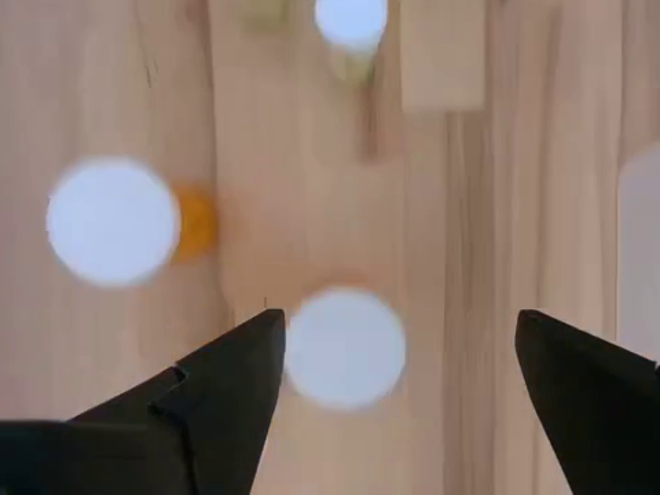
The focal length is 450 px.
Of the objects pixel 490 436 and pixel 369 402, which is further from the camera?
pixel 490 436

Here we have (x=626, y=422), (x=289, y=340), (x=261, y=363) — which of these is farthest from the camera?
(x=289, y=340)

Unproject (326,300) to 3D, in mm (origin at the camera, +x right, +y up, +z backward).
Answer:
(-1, -19, -163)

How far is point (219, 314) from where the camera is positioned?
0.231 metres

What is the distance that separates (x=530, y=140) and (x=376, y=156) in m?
0.079

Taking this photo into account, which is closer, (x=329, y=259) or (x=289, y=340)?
(x=289, y=340)

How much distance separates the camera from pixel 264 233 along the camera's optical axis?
0.227 m

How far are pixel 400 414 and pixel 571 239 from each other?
5.03 inches

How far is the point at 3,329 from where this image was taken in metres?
0.236

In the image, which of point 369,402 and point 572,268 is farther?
point 572,268

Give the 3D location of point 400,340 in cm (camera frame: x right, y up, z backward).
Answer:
(2.6, -3.4, -16.2)

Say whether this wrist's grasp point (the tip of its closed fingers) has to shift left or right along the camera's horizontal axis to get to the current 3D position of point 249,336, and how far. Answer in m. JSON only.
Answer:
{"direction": "left", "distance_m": 0.035}

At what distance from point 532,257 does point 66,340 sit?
0.795ft

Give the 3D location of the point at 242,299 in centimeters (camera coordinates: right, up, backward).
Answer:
(-4.4, -2.6, -23.0)

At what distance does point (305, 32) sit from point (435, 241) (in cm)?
12.2

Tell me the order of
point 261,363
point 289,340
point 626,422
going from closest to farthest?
point 626,422
point 261,363
point 289,340

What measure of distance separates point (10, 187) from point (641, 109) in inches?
12.60

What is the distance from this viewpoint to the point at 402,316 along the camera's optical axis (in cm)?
22.7

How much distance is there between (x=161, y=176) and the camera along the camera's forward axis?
0.747 feet

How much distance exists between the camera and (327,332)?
0.163 m

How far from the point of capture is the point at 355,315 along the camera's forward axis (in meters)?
0.162

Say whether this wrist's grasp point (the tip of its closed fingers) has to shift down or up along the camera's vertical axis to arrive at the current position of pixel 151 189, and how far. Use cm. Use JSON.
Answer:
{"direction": "up", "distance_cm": 4.0}

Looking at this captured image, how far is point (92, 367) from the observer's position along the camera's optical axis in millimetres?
236

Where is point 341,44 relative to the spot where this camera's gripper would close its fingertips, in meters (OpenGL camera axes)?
(-0.015, 0.093, -0.054)

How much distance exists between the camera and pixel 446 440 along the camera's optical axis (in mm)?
231

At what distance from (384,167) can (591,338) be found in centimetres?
15.3

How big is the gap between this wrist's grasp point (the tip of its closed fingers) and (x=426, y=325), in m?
0.125
